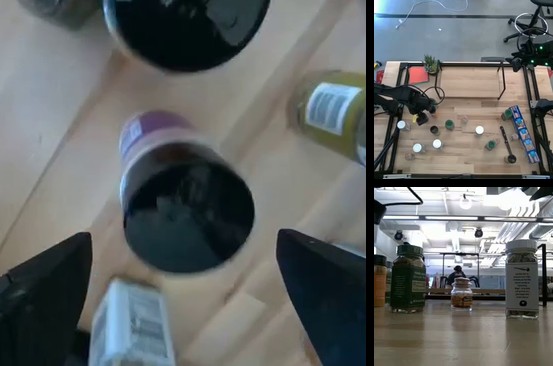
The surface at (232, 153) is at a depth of 22.3 centimeters.
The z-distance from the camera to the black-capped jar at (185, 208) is 10.4 centimeters.
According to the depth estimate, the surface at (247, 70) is 20.5 centimeters from the camera.
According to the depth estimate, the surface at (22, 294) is 6.1 centimeters from the camera.
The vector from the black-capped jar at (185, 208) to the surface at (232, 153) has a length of 12.6 centimeters.
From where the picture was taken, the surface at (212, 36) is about 8.9 centimeters away.
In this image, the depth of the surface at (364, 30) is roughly 20.8 centimeters.
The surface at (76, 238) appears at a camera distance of 9.3 centimeters.
